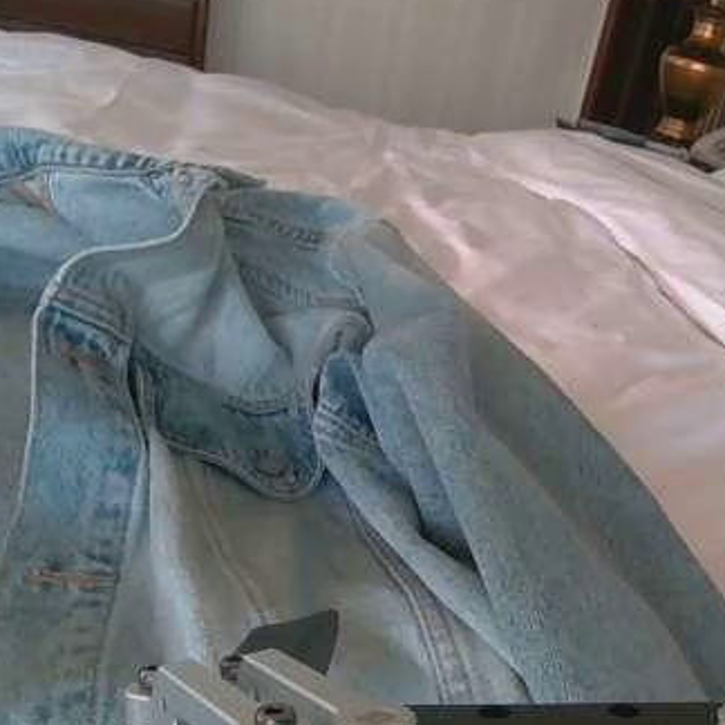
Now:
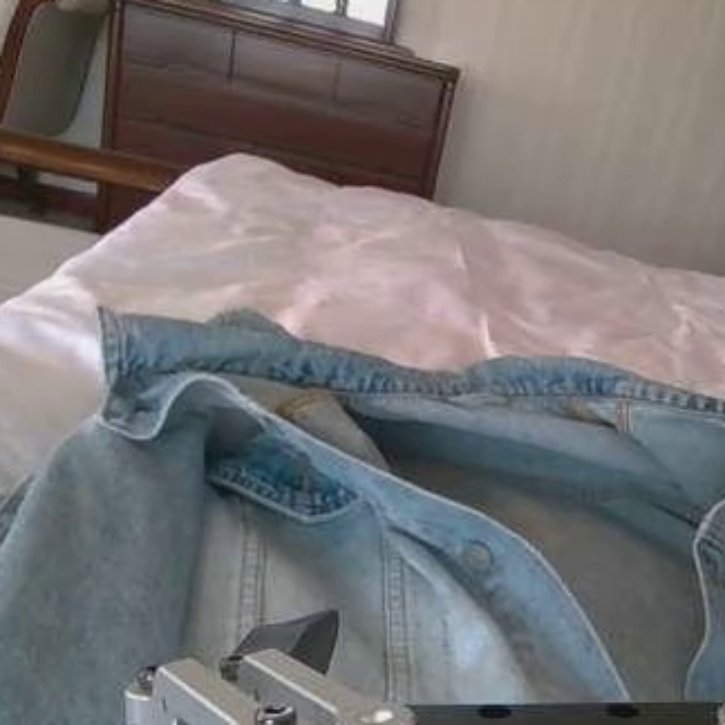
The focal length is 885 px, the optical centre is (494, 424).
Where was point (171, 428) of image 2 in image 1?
out of view
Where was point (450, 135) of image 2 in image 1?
[226, 7]
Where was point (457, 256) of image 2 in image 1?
[109, 95]
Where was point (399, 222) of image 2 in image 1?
[62, 65]
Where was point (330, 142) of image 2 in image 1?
[75, 10]
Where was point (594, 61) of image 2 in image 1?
out of view
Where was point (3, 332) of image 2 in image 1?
out of view
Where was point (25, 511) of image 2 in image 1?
out of view
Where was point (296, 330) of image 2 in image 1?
out of view
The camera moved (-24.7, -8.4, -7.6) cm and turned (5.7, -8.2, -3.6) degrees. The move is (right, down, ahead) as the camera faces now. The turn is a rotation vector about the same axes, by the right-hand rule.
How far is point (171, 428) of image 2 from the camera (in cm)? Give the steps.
Same point in image 1: out of view, so can't triangulate
Estimated depth ≈ 50.1 cm
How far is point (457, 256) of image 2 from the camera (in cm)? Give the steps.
Same point in image 1: (109, 95)
Lens distortion: small
Corrected for the turn = (109, 95) rotated by (-5.7, 8.2, 3.6) degrees = (278, 187)
Shift in x = 278 − 457 = -179 px
Pixels from centre = 278 − 494 = -216 px
Depth = (focal length × move right − pixels from centre × move ahead) ÷ shift = (885 × (-24.7) − (-216) × (-7.6)) ÷ (-179) = (-21859.5 − 1641.6) ÷ (-179) = -23501.1 ÷ (-179) = 131.3 cm
